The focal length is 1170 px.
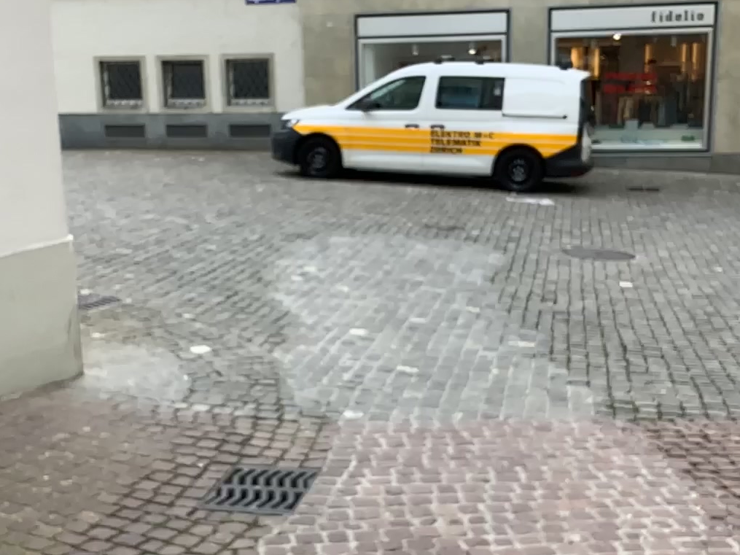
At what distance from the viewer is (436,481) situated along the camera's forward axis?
4860 mm

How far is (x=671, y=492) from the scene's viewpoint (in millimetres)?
4809

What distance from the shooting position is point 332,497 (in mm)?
4625

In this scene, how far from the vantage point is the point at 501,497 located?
4670 millimetres

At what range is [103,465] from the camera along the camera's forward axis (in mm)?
4922

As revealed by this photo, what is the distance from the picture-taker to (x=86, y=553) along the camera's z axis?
399 cm
